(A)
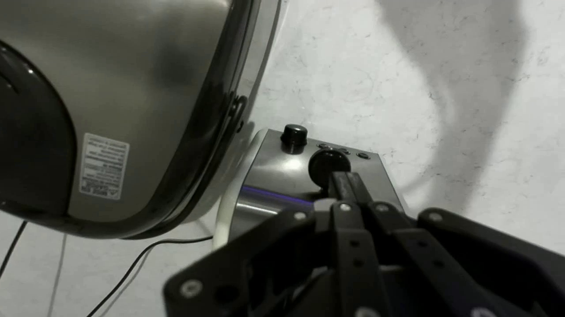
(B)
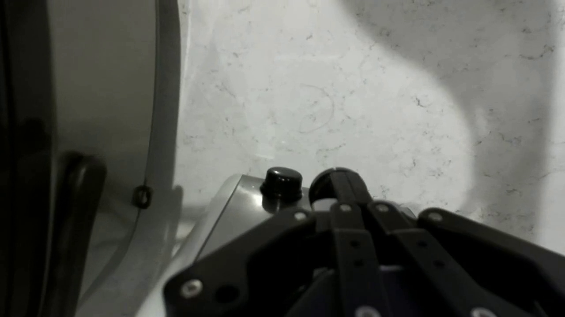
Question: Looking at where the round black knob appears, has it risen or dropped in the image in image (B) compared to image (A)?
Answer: Dropped

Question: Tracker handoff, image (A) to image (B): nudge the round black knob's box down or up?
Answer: Down

